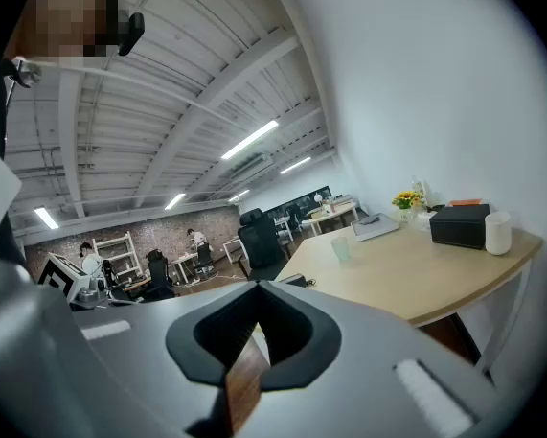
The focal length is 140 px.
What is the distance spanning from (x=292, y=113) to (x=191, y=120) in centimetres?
204.8

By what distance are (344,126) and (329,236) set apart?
203.9 centimetres

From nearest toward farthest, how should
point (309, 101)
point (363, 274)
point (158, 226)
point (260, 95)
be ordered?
1. point (363, 274)
2. point (260, 95)
3. point (309, 101)
4. point (158, 226)

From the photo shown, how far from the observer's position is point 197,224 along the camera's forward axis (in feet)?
15.993

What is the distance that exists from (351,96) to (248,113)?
187.5 centimetres

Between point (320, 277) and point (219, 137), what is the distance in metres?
3.162

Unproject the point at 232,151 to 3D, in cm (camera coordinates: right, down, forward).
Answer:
(-72.7, -120.0, 236.5)

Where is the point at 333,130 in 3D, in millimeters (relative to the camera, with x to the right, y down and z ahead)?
(1551, -2190, 3169)

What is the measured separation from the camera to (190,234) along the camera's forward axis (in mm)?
4574

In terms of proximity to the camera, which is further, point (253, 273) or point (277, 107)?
point (277, 107)

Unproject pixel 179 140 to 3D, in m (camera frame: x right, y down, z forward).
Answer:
(-1.471, -1.238, 1.832)

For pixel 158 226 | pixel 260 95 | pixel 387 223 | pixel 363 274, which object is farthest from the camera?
pixel 158 226

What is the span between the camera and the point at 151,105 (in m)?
1.245

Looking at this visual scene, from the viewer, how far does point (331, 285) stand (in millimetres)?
502

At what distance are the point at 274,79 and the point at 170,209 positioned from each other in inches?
184.42

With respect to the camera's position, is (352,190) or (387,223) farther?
(352,190)

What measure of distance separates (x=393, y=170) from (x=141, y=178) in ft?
14.915

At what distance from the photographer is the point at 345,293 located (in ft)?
1.385

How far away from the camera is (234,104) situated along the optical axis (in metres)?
1.957

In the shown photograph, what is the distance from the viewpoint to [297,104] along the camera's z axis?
2.537 meters

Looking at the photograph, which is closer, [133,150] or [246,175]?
[133,150]

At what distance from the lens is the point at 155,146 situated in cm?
197.6

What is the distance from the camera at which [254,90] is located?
1814 mm
